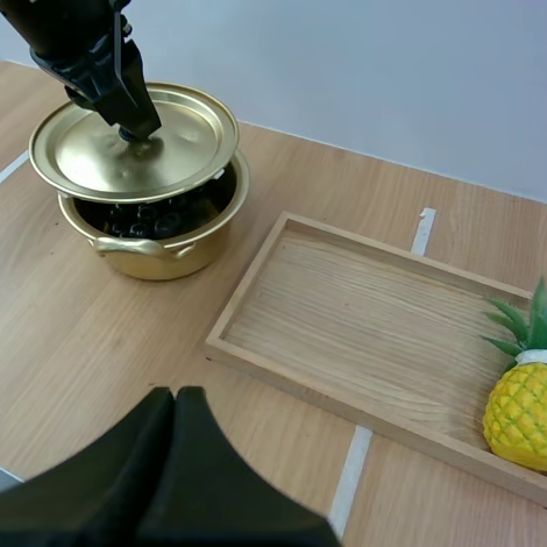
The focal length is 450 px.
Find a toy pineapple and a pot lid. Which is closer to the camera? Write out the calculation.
Toy pineapple: at (539, 419), depth ≈ 26.6 cm
Pot lid: at (80, 156), depth ≈ 35.7 cm
Compare the depths: 26.6 < 35.7
Closer to the camera: toy pineapple
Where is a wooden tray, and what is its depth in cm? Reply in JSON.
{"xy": [366, 328], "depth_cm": 36.9}
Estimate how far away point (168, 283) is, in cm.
41.2
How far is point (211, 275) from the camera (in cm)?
41.7
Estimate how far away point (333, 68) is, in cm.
46.0
